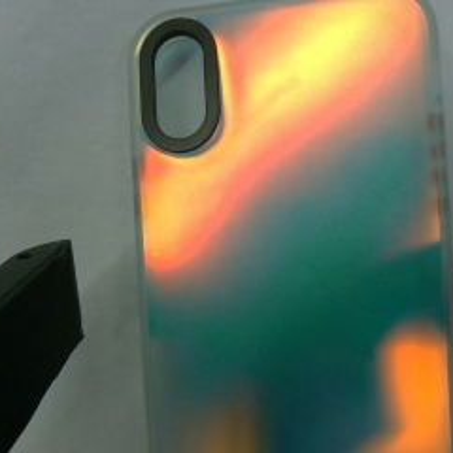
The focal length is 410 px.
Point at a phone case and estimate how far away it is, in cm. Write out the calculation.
Pixel: (293, 234)
Edge pixels: (136, 228), (445, 225)
Size in pixels = sqrt((445 - 136)**2 + (228 - 225)**2) = 309 px
Actual size ~ 8.0 cm
Distance = focal length * actual size / size in pixels = 410 * 8.0 / 309 = 10.6 cm
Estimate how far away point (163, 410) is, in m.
0.109
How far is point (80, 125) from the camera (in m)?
0.114
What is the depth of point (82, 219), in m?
0.114
